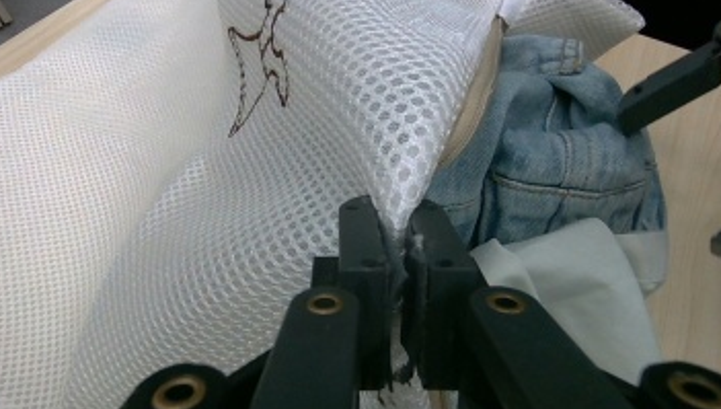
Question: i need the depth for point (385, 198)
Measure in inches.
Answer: 4.0 inches

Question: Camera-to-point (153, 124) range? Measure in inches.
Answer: 12.4 inches

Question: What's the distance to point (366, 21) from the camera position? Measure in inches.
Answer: 5.4 inches

